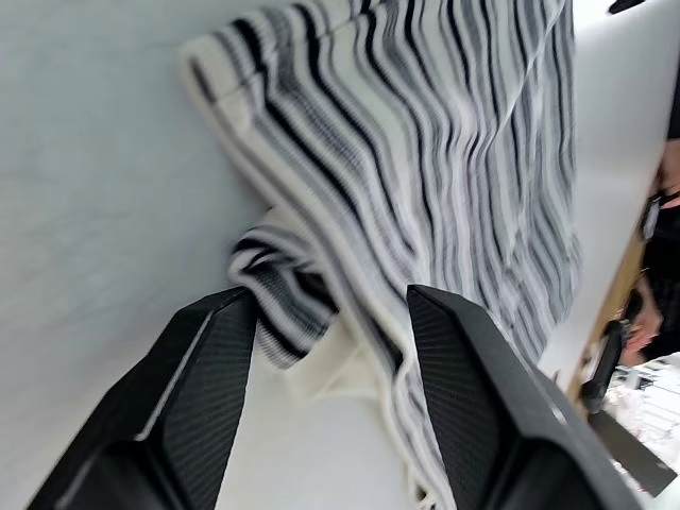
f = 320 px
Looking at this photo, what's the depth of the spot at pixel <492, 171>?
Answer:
That's 6.9 inches.
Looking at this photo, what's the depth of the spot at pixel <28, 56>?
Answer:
That's 2.5 inches.
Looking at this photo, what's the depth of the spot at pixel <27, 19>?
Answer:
That's 2.4 inches.
